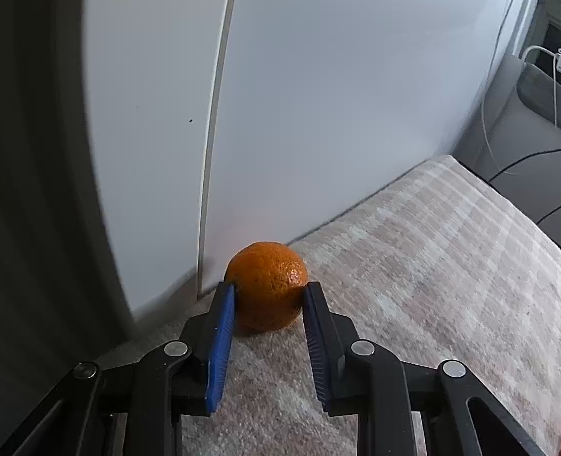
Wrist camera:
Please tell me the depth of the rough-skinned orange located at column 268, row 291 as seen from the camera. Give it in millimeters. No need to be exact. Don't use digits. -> One hundred fourteen millimetres.
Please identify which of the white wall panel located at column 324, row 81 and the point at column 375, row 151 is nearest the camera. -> The white wall panel located at column 324, row 81.
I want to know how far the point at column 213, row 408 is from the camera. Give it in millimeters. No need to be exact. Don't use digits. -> Sixty-six millimetres.
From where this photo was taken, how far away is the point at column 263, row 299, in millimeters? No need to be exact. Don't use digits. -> One hundred fourteen millimetres.
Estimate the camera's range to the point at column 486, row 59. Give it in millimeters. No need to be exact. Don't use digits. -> Three hundred four millimetres.
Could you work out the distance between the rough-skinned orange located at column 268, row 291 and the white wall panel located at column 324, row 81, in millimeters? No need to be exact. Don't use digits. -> Eighty-eight millimetres.
